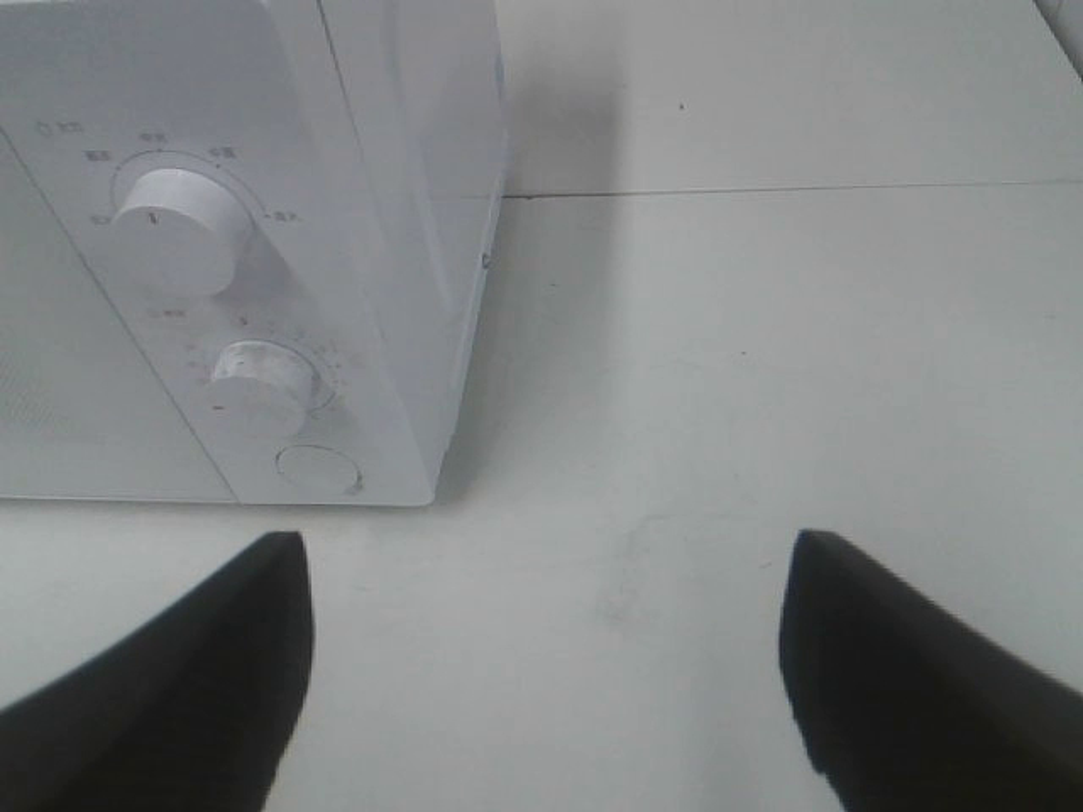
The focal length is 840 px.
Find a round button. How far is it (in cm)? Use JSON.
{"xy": [181, 229], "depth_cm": 24.9}
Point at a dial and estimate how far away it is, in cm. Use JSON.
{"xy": [264, 388], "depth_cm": 30.2}
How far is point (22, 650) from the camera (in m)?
0.37
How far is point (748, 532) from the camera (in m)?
0.38
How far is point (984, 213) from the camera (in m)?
0.51
